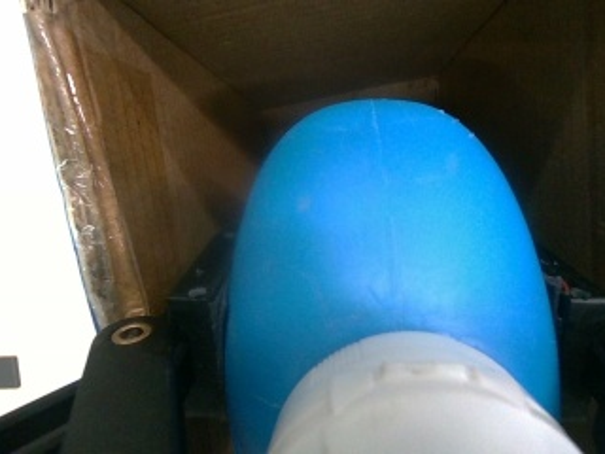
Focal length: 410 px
what depth is pixel <265, 67> at
Answer in centimeters.
=> 13.7 cm
what depth is pixel <543, 118> at
Answer in centimeters.
=> 9.9 cm
what depth is pixel <575, 89> at
Answer in centimeters.
=> 8.4 cm
